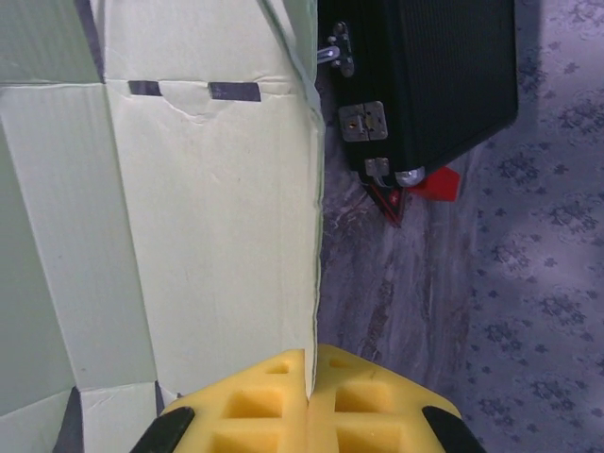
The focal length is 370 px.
Prompt: Given point (190, 233) and point (576, 428), return the one closer to the camera.
Response: point (190, 233)

Prompt: Given point (181, 15) and point (109, 299), return the one closer to the camera.
Response: point (181, 15)

Prompt: Given point (576, 316) and point (177, 164), return the one closer to the camera.
Response: point (177, 164)

Prompt: distance from camera to point (571, 19), in centimeters? Round it. Just the number.
Response: 42

Prompt: How far is point (576, 316) away from point (190, 233), in centimeters? Round it. Just the number.
Response: 49

Prompt: distance point (181, 15) and point (177, 164)
In centimeters, please. Round it. Just the number.
Response: 5

